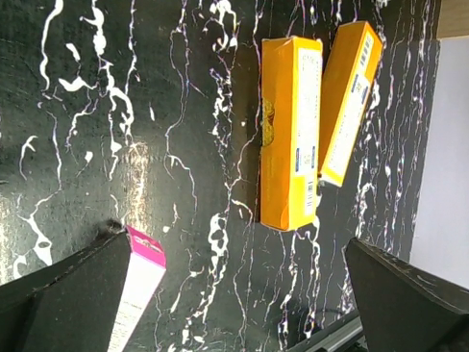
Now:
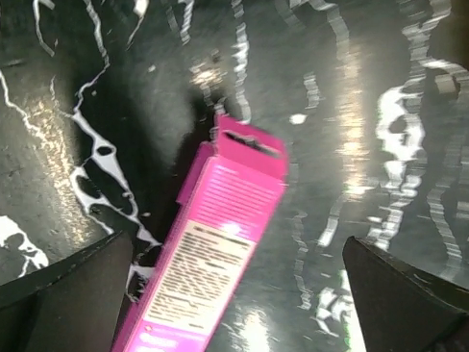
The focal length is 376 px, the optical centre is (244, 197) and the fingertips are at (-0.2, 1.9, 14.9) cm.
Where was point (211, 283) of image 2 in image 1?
[116, 336]
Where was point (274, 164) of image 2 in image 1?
[161, 257]
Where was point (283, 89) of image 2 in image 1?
[160, 212]
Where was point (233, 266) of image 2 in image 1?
[131, 324]
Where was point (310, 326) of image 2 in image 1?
out of view
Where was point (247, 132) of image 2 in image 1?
[143, 237]
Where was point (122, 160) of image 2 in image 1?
[53, 251]
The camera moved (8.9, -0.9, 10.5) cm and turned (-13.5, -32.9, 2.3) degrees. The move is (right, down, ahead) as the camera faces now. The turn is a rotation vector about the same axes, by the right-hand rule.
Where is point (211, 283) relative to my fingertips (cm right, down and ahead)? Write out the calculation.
Match in image 1: (116, 336)
Lens distortion: small
Corrected for the turn = (116, 336) rotated by (13.5, 32.9, -2.3) degrees = (344, 238)
Disparity in x = 344 - 211 = 133 px
Pixels from centre = 344 - 244 = 100 px
Depth = (focal length * move right - pixels from centre * move ahead) / disparity = (376 * 8.9 - 100 * 10.5) / 133 = (3346.4 - 1050) / 133 = 2296.4 / 133 = 17.3 cm
Right of the camera = (x - centre x) * depth / focal length = (211 - 244) * 17.3 / 376 = -1.5 cm
Down from the camera = (y - centre y) * depth / focal length = (283 - 197) * 17.3 / 376 = 4.0 cm
Offset = (right, down, depth) - fingertips = (-1.5, 4.0, 17.3) - (-0.2, 1.9, 14.9) = (-1.3, 2.1, 2.4) cm
Is that point where the fingertips would close? no
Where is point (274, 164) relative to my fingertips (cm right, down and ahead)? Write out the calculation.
Match in image 1: (161, 257)
Lens distortion: small
Corrected for the turn = (161, 257) rotated by (13.5, 32.9, -2.3) degrees = (386, 165)
Disparity in x = 386 - 274 = 112 px
Pixels from centre = 386 - 244 = 142 px
Depth = (focal length * move right - pixels from centre * move ahead) / disparity = (376 * 8.9 - 142 * 10.5) / 112 = (3346.4 - 1491) / 112 = 1855.4 / 112 = 16.6 cm
Right of the camera = (x - centre x) * depth / focal length = (274 - 244) * 16.6 / 376 = 1.3 cm
Down from the camera = (y - centre y) * depth / focal length = (164 - 197) * 16.6 / 376 = -1.5 cm
Offset = (right, down, depth) - fingertips = (1.3, -1.5, 16.6) - (-0.2, 1.9, 14.9) = (1.5, -3.4, 1.7) cm
Is that point where the fingertips would close? no
